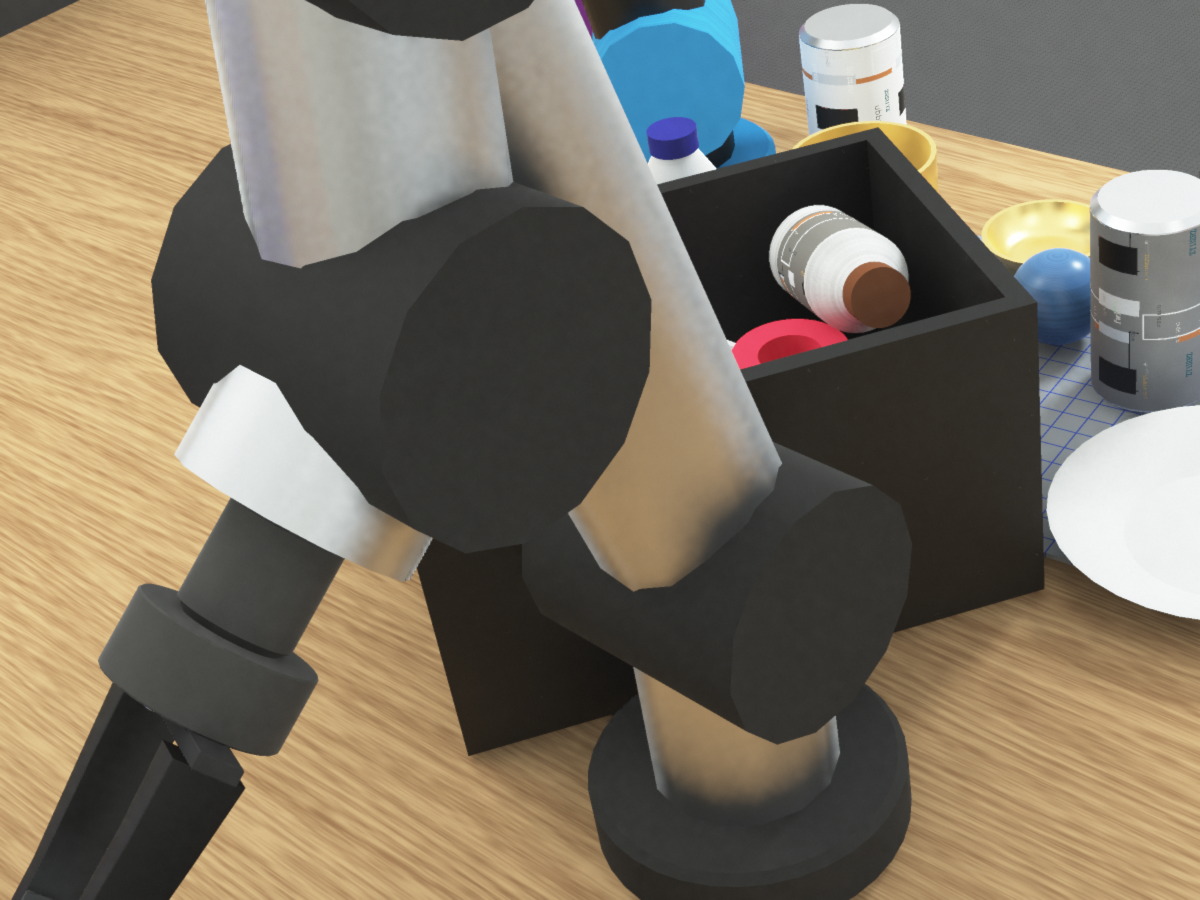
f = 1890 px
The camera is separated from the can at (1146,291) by 100.6 centimetres.
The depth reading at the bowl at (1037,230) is 122.2 centimetres.
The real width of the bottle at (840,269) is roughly 4.9 centimetres.
